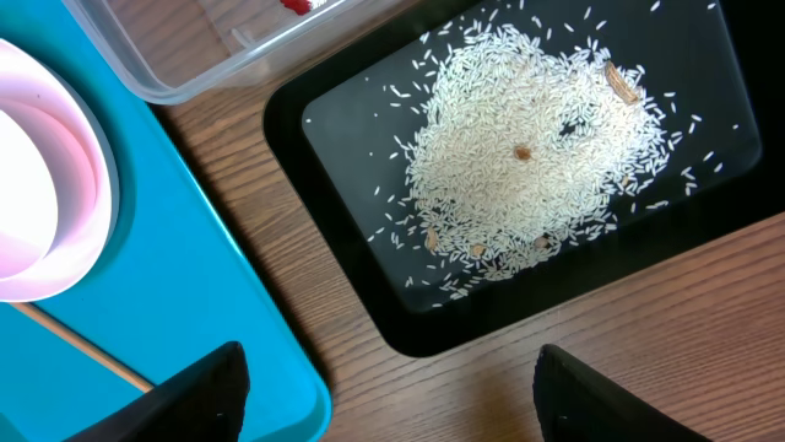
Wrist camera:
Measured sideways from the fingers, the position of the black tray seen at column 325, row 129 is 0.043 m left.
To be level with the black tray seen at column 325, row 129, the gripper must still advance 0.190 m.
The teal tray seen at column 169, row 298 is positioned to the gripper's left.
The TCP, moving up or down in the tool frame to center on the black tray seen at column 325, row 129, needs to go 0.016 m up.
Along the tool axis, the teal tray seen at column 169, row 298 sits beyond the tool tip by 0.178 m.
